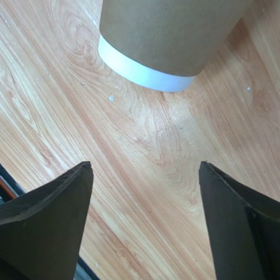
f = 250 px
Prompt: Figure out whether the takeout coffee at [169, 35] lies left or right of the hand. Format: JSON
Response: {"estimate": "right"}

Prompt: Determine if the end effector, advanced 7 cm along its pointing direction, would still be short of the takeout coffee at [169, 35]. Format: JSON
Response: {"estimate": false}

